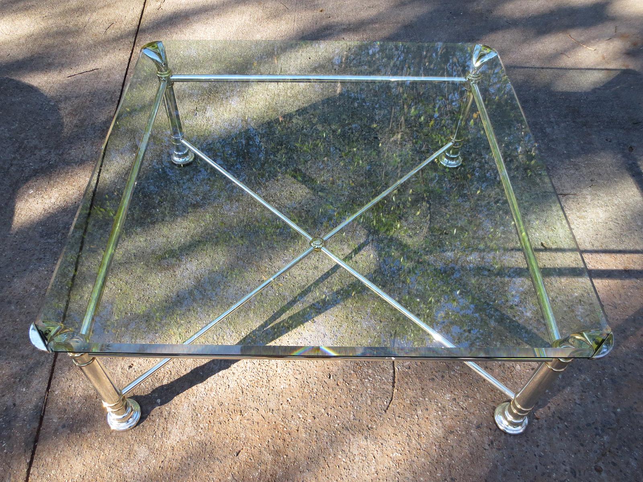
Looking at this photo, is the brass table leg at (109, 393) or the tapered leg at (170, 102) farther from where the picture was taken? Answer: The tapered leg.
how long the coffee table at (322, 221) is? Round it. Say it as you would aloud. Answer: One hundred eleven centimetres.
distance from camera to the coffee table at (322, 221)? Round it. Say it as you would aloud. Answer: One hundred ninety centimetres.
